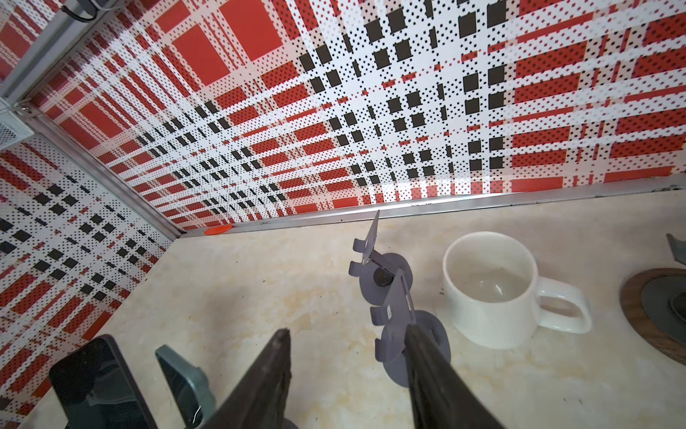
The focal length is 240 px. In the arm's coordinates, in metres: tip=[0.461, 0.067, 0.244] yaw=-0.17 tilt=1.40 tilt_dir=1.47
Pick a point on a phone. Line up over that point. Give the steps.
Phone: pixel (91, 379)
Going straight down, the gripper lands: below the picture
Offset right in the picture ≈ -0.336 m
Offset up in the picture ≈ 0.063 m
Picture right, in the arm's axes = (cos(yaw), sin(yaw)) = (cos(-0.17), sin(-0.17)) = (0.986, -0.169)
Picture up, in the arm's axes = (-sin(yaw), cos(yaw)) = (0.169, 0.986)
Move = offset right · picture right + offset up · picture up = -0.336 · (0.986, -0.169) + 0.063 · (0.169, 0.986) = (-0.321, 0.119) m
Goal = tip + move = (0.461, 0.067) + (-0.321, 0.119) = (0.140, 0.186) m
Distance to move = √((-0.321)² + 0.119²) = 0.342 m
Lined up to begin with (within 0.02 m)? 0.342 ≥ 0.02, so no
